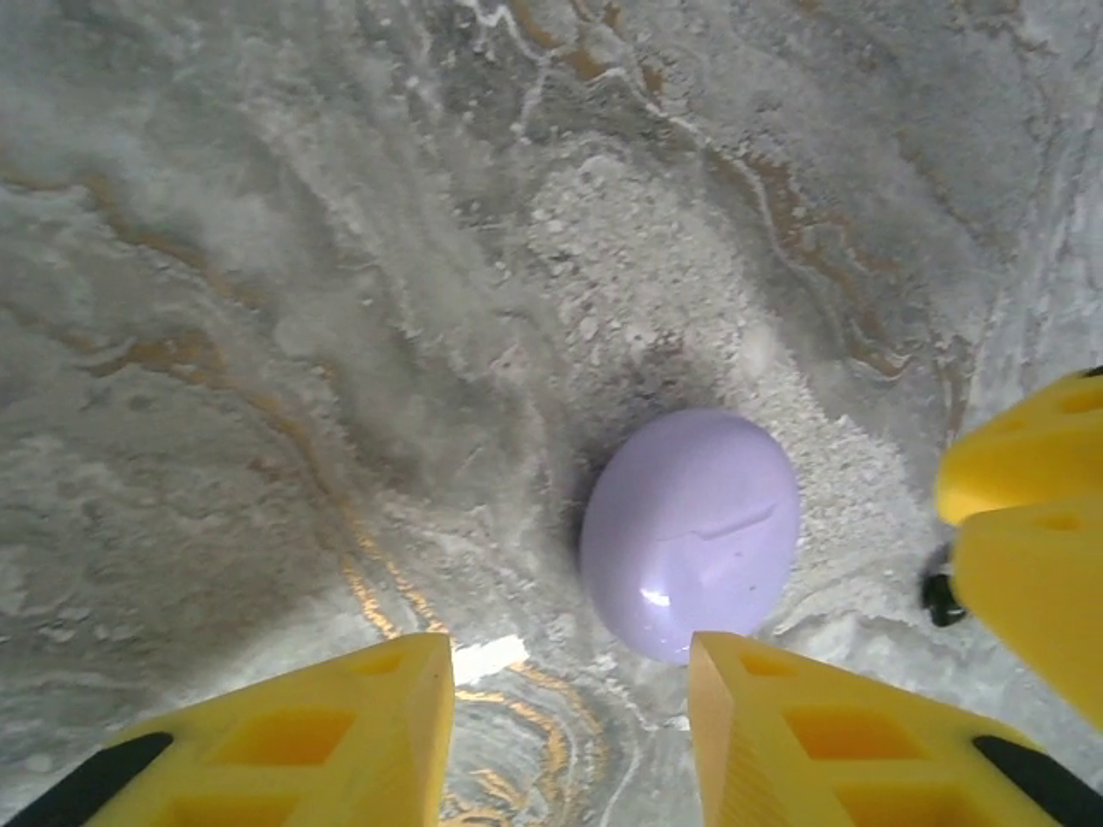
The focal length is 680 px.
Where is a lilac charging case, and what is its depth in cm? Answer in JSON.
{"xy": [691, 529], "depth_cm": 11.8}
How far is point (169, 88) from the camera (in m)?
0.082
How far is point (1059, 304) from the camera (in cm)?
23.8
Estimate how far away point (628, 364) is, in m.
0.130
